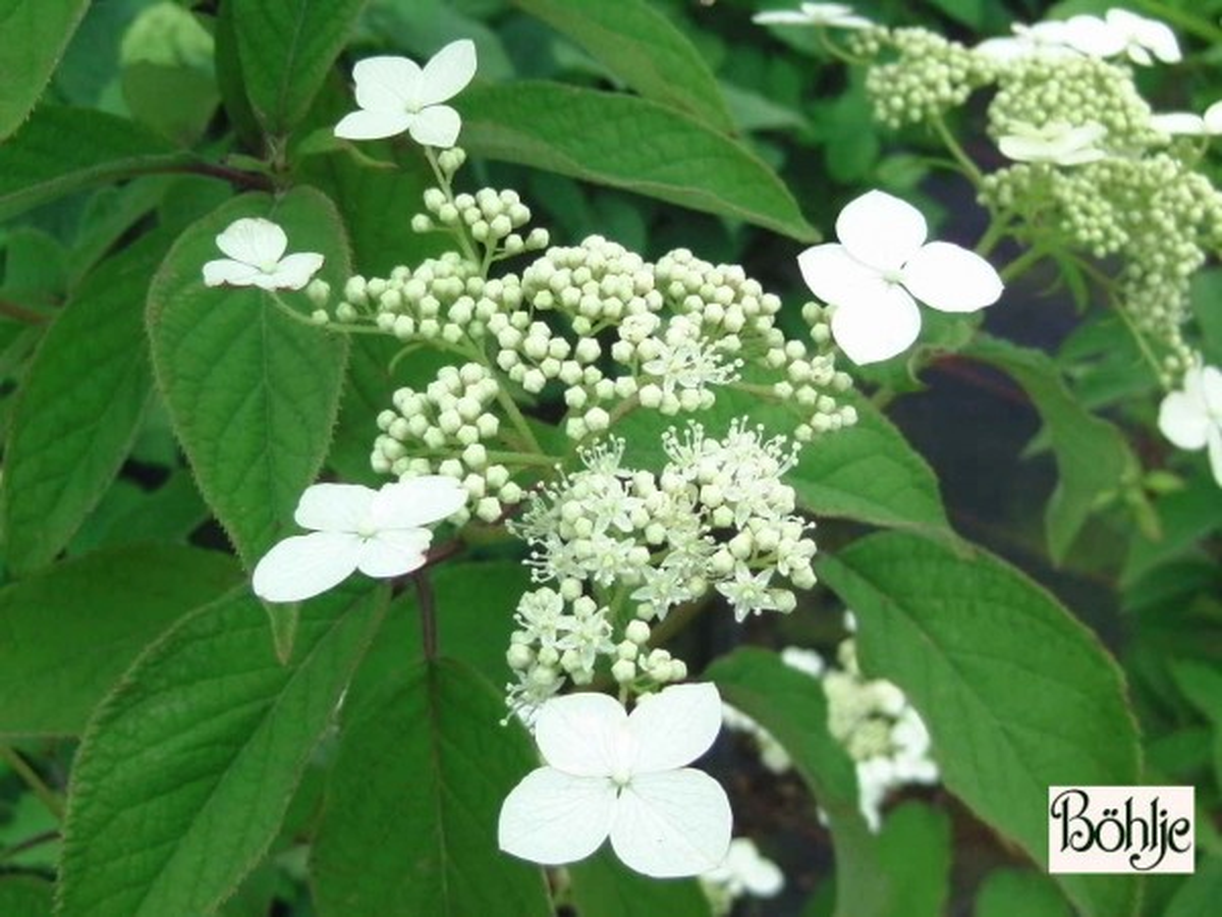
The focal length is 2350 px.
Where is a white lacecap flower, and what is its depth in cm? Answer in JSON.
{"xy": [624, 785], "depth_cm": 37.0}
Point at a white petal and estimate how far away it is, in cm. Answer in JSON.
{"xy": [673, 824], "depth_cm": 36.5}
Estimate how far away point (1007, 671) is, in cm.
49.0
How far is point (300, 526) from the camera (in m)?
0.40
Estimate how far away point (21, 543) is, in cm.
46.3
